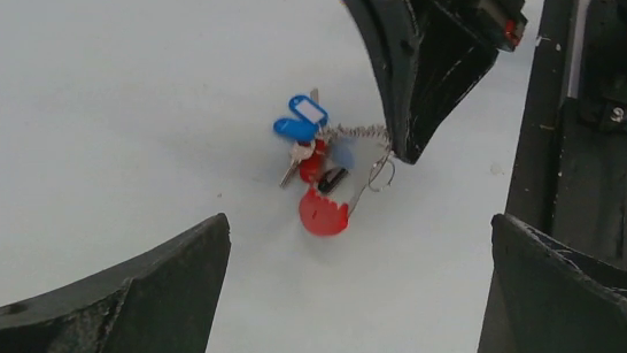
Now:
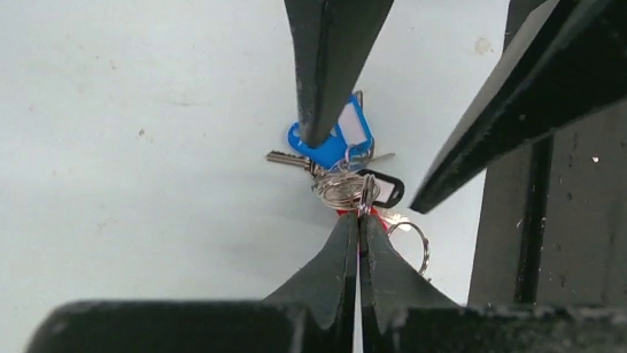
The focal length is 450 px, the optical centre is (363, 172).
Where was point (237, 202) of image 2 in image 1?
[287, 262]
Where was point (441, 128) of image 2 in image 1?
[460, 226]
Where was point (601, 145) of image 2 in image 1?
[590, 256]
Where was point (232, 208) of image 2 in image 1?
[282, 266]
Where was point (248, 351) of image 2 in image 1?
on the gripper
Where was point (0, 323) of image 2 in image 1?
hidden
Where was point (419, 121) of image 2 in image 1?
[443, 219]
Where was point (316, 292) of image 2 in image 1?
on the gripper
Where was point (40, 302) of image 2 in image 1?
hidden
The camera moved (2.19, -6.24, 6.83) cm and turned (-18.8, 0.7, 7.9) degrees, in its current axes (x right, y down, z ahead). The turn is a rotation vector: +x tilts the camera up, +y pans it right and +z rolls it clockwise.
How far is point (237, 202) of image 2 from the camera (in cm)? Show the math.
In image 1: (287, 262)
Lens distortion: small
Corrected for the turn = (287, 262) rotated by (18.8, -0.7, -7.9) degrees = (285, 123)
Shift in y = 123 - 202 = -79 px
Pixels from centre = 123 - 172 = -49 px
Depth = (focal length * move down - pixels from centre * move ahead) / shift = (450 * (-6.24) - (-49) * 6.83) / (-79) = (-2808 - (-334.67)) / (-79) = -2473.33 / (-79) = 31.3 cm
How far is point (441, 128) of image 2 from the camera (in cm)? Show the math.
In image 1: (460, 226)
Lens distortion: small
Corrected for the turn = (460, 226) rotated by (18.8, -0.7, -7.9) degrees = (452, 63)
Shift in y = 63 - 128 = -65 px
Pixels from centre = 63 - 172 = -109 px
Depth = (focal length * move down - pixels from centre * move ahead) / shift = (450 * (-6.24) - (-109) * 6.83) / (-65) = (-2808 - (-744.47)) / (-65) = -2063.53 / (-65) = 31.7 cm
